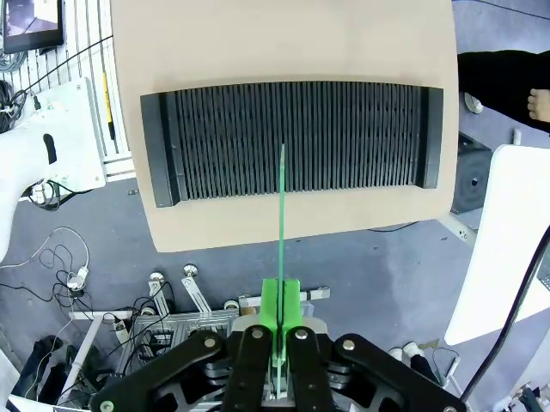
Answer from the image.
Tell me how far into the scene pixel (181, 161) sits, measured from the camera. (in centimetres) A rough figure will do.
Approximately 47 centimetres.
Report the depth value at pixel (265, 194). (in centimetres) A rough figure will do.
Approximately 52 centimetres.
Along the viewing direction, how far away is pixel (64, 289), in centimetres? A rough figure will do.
Approximately 159 centimetres.
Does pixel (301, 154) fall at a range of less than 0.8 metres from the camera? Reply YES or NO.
YES.
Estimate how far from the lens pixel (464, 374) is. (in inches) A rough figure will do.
Approximately 94 inches.
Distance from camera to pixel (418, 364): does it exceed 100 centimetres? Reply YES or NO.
YES.
